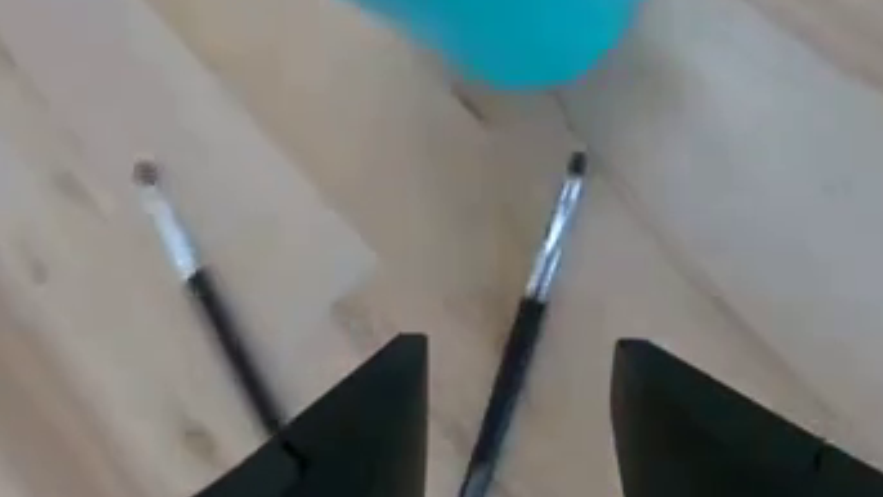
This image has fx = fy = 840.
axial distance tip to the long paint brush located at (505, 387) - 84 mm
